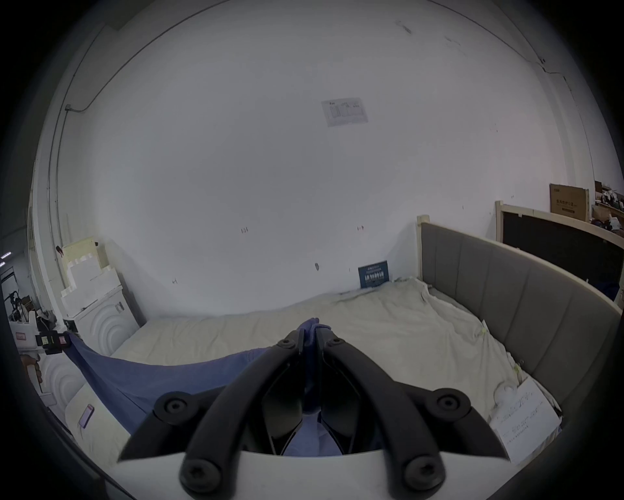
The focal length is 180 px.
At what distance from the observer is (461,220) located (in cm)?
95.4

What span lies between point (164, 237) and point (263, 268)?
0.721 meters

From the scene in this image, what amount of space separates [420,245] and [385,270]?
249 millimetres

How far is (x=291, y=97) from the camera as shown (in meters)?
0.773

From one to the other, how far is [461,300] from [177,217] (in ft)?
4.992

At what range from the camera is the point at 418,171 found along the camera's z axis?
34.71 inches

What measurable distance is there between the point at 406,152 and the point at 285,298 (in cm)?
109.9

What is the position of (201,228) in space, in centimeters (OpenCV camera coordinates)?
(-65.3, -12.8, 95.2)

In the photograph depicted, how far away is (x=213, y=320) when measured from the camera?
0.989 meters

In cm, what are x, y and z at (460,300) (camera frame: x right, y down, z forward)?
(59.4, 20.0, 57.1)

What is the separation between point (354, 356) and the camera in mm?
72

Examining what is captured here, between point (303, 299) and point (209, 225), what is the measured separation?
2.296 ft

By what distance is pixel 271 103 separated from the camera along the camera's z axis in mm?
780

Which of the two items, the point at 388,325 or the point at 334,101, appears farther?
the point at 334,101

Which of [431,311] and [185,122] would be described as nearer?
[431,311]

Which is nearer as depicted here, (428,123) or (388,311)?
(388,311)

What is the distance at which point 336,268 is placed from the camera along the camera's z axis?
1.020 m

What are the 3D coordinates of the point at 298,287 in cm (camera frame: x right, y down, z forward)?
(-7.9, 21.2, 104.4)

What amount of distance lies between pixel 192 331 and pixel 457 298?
137.0cm

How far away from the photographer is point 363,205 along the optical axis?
0.935 metres

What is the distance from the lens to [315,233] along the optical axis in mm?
970

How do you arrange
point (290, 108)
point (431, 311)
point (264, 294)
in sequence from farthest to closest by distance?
point (264, 294) → point (290, 108) → point (431, 311)

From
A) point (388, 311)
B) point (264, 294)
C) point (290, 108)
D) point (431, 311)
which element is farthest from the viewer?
point (264, 294)
